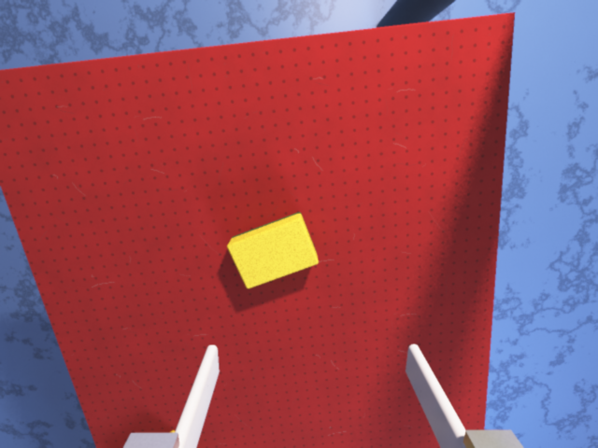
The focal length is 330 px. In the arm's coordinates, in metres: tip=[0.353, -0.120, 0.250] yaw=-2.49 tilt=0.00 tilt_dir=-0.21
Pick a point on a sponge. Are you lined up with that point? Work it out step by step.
Sponge: at (273, 250)
Spot straight below the gripper: (300, 211)
Offset right in the picture ≈ -0.034 m
Offset up in the picture ≈ -0.042 m
Picture right, in the arm's axes = (cos(yaw), sin(yaw)) = (cos(-2.49), sin(-2.49)) = (-0.795, -0.606)
Picture up, in the arm's axes = (-sin(yaw), cos(yaw)) = (0.606, -0.795)
Move = offset right × picture right + offset up × picture up = -0.034 × (-0.795, -0.606) + (-0.042) × (0.606, -0.795) = (0.002, 0.054) m
New position = tip + move = (0.353, -0.120) + (0.002, 0.054) = (0.355, -0.066) m
Distance to move = √(0.002² + 0.054²) = 0.054 m
Lined up (within 0.02 m)? 0.054 ≥ 0.02, so no
